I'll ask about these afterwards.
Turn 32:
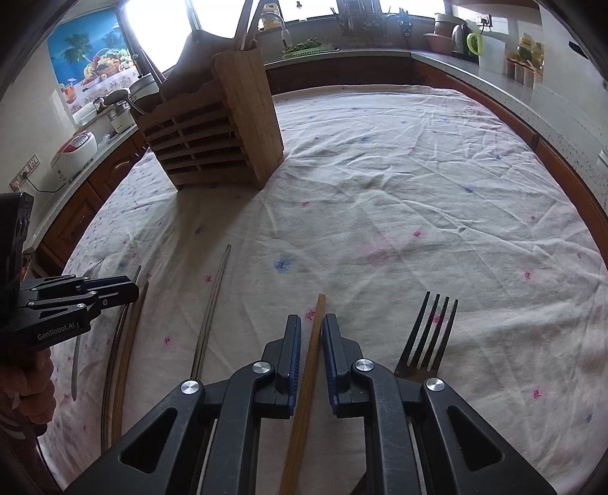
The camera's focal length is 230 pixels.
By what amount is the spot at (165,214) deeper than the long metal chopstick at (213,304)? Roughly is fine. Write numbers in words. Three inches
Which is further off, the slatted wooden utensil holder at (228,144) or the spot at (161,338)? The slatted wooden utensil holder at (228,144)
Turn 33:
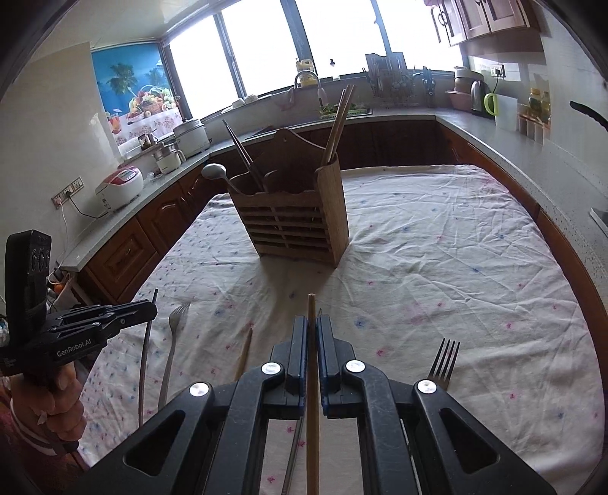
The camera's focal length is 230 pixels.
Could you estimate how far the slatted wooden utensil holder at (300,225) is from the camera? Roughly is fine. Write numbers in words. Twelve inches
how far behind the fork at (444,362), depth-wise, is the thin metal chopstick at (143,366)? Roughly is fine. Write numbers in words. Three inches
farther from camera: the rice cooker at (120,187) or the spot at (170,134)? The spot at (170,134)
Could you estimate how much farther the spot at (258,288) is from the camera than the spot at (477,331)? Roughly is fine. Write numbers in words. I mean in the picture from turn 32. Two inches
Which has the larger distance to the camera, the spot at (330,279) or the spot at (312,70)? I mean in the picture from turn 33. The spot at (312,70)
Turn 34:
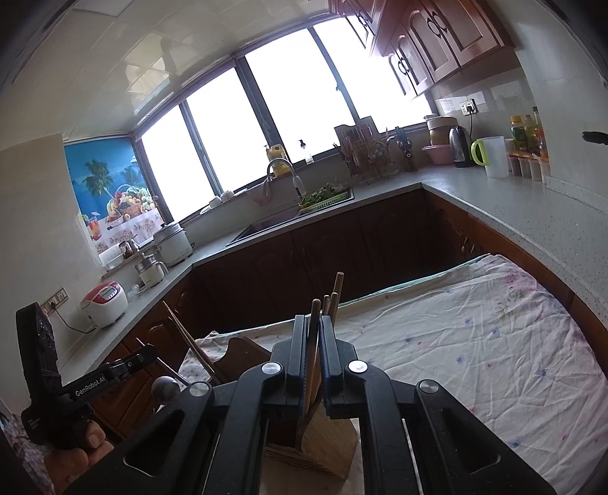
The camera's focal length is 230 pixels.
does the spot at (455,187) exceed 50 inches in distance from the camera No
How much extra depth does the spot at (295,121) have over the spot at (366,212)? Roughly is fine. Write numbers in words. Twenty inches
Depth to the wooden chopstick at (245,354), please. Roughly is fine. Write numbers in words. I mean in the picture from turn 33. Ten inches
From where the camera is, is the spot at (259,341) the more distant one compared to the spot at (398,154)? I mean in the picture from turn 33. No
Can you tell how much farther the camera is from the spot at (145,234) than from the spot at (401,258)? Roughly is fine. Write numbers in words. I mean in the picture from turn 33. Twenty-six inches
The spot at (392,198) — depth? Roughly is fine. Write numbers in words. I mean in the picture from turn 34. Forty-one inches
